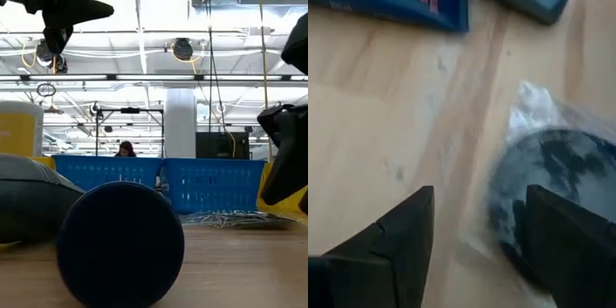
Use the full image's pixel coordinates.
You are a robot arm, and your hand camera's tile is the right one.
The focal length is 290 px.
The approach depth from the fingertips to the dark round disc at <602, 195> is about 0.02 m.
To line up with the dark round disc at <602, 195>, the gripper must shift right.
